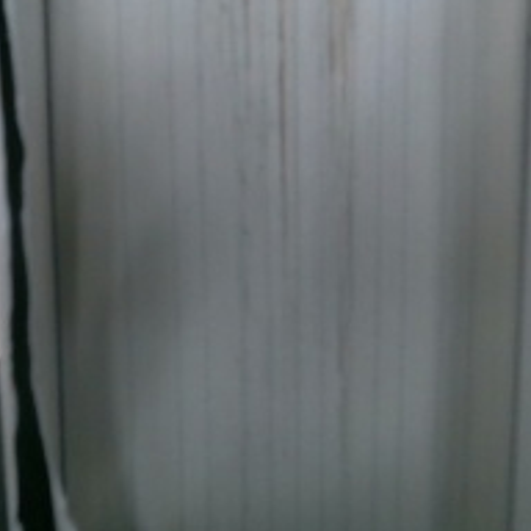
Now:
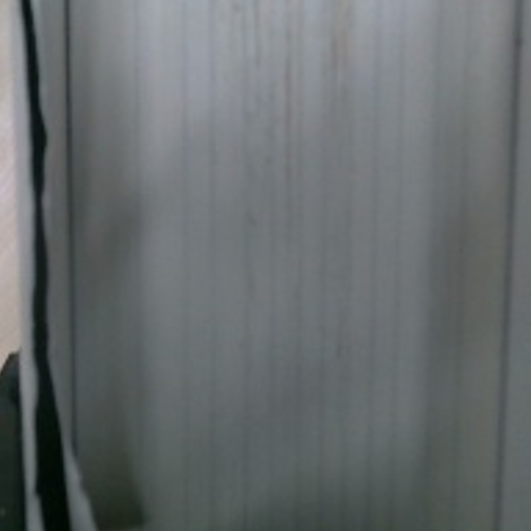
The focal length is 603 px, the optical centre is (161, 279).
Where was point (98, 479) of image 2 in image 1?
moved
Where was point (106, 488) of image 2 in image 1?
moved
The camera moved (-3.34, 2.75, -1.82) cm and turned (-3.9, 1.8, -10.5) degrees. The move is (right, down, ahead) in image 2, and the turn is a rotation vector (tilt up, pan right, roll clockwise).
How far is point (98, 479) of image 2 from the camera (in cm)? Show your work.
Match in image 1: it moved, so can't triangulate
Depth ≈ 6.6 cm
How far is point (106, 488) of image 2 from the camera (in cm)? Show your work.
Match in image 1: it moved, so can't triangulate
Depth ≈ 6.6 cm
